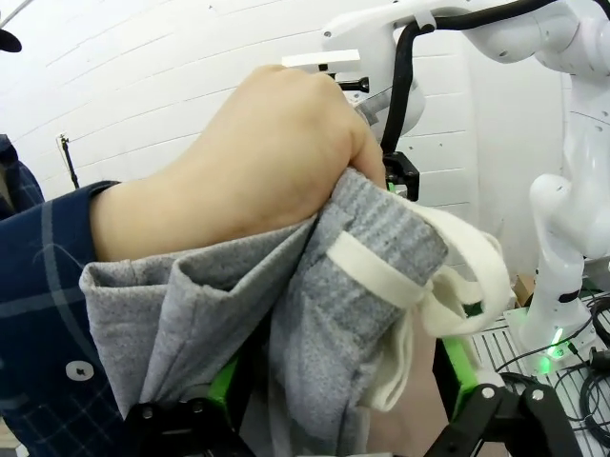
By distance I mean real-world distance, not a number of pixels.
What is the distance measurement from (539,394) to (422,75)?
1562 mm

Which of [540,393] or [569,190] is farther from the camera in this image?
[569,190]

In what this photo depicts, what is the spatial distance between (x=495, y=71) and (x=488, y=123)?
25.1 cm

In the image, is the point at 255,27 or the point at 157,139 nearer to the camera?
the point at 255,27

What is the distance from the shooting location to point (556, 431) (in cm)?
6.2

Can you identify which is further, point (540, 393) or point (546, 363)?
point (546, 363)

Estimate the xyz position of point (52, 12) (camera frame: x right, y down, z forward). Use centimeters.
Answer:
(-148.8, -130.3, 132.8)

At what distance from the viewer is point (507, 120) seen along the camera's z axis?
1380 millimetres

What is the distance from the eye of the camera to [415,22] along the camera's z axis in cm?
34.2

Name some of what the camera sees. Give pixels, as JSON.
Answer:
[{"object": "grey fabric", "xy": [324, 315]}]

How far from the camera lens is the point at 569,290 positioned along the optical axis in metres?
0.539

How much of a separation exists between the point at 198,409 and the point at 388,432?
45.6 centimetres

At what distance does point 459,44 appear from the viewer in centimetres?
127.5

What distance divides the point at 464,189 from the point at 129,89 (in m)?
1.801

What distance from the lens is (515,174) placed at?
1.480m

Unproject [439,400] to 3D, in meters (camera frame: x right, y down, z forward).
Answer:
(0.216, 0.267, 0.474)

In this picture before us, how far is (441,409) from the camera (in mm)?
459

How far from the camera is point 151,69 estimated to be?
1517 mm
